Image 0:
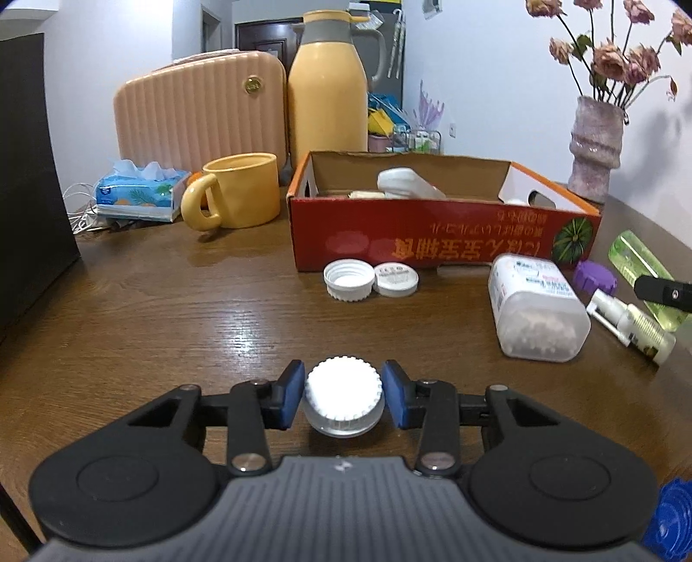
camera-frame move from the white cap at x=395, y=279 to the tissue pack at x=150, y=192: 310 mm left, 126 mm up and 111 mm forward
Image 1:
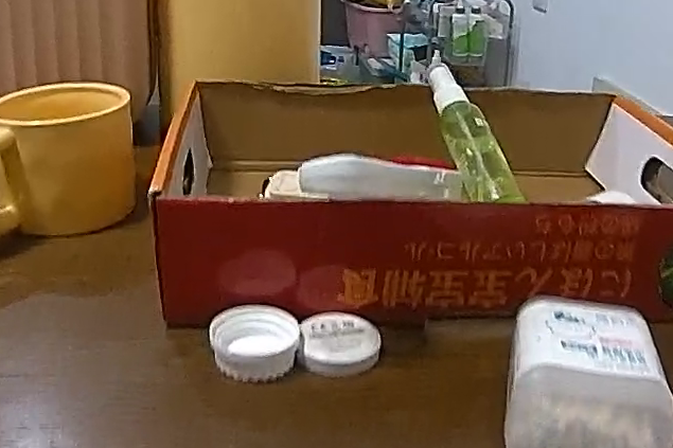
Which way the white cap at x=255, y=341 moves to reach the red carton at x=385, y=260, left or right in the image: right.
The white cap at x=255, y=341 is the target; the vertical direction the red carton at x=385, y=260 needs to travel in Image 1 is down.
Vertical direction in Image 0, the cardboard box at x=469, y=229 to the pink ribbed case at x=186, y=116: up.
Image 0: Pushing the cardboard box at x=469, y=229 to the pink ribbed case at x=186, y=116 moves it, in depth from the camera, farther
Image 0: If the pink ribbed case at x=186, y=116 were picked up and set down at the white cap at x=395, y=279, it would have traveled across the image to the right.
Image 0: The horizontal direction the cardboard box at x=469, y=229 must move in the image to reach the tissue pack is left.
